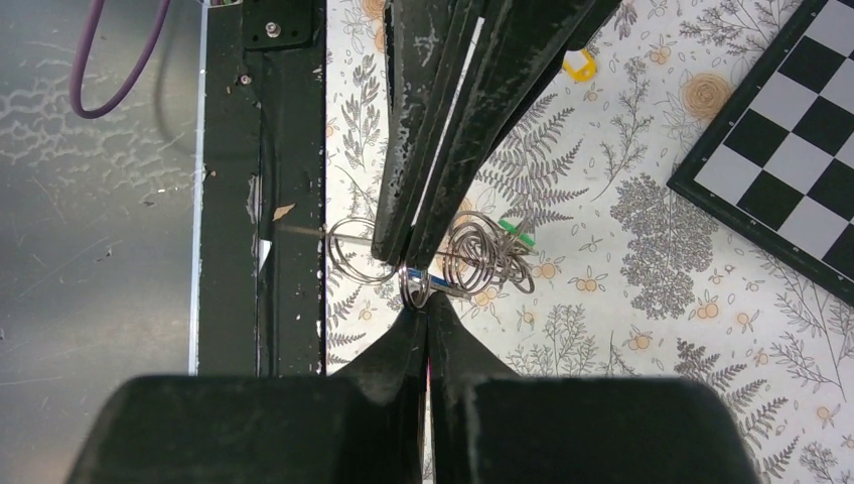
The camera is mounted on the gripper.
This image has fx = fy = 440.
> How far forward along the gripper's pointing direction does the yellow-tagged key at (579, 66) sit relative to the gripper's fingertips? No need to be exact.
about 28 cm
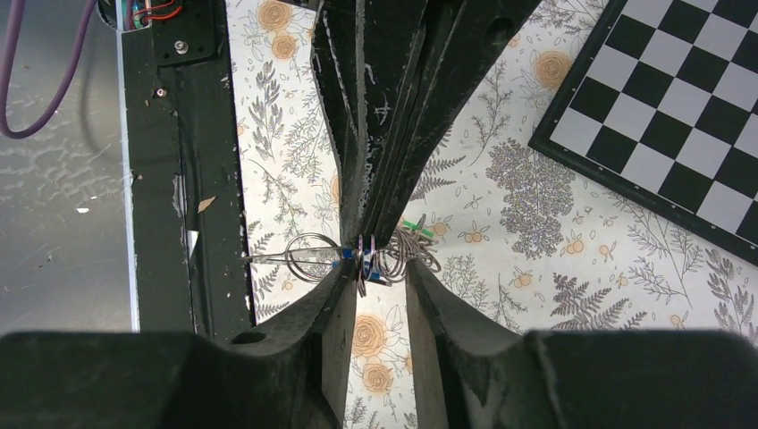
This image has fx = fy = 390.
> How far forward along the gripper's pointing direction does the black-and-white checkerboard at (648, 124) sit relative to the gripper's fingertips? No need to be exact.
about 21 cm
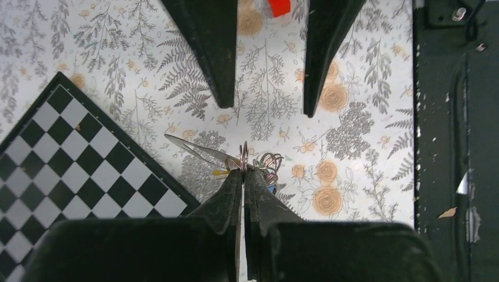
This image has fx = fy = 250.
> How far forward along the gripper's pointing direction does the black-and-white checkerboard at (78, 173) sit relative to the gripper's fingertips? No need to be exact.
about 13 cm
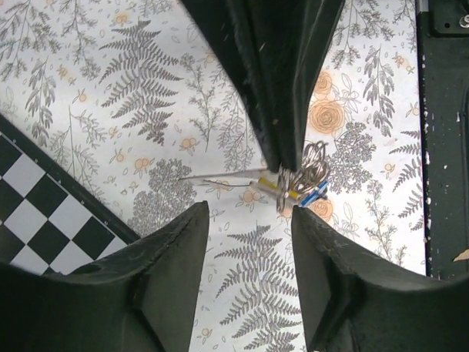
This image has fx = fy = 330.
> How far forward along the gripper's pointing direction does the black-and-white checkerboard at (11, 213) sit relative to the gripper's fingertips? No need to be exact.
about 12 cm
